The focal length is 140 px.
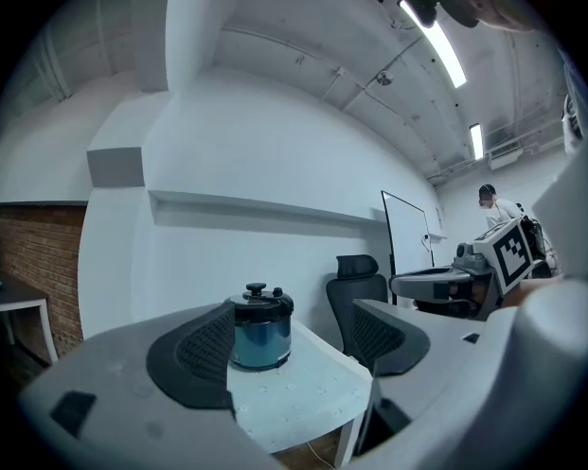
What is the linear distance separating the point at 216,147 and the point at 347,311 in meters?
1.264

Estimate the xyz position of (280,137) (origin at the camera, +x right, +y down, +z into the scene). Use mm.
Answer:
(-97, -718, 930)

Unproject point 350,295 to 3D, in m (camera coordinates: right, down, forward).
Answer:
(0.363, 0.389, 0.843)

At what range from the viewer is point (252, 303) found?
1.394 feet

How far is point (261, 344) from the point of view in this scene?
0.359 meters

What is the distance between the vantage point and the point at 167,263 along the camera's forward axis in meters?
0.629

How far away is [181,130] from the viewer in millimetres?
619

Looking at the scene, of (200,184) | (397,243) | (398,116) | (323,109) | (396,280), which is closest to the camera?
(396,280)

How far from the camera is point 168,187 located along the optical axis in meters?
0.561

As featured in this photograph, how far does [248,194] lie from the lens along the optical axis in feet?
2.449

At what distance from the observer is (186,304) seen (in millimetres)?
631

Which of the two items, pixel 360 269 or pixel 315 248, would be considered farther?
pixel 315 248

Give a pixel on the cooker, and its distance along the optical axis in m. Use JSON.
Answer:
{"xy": [261, 335], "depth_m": 0.367}

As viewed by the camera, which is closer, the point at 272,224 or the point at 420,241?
the point at 272,224

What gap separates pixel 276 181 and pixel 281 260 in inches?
19.97

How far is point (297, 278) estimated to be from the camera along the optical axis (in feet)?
3.109

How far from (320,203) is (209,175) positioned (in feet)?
2.299

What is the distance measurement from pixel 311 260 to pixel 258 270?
0.385 meters
